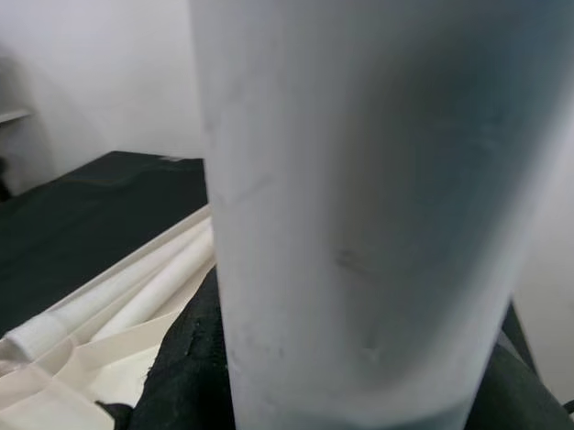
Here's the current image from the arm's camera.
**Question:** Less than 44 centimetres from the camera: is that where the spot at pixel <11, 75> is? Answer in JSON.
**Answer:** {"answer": false}

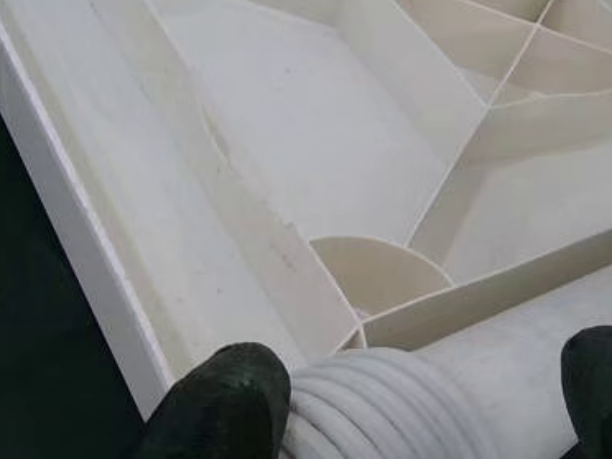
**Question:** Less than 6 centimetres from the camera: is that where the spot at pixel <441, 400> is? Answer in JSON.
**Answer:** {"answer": false}

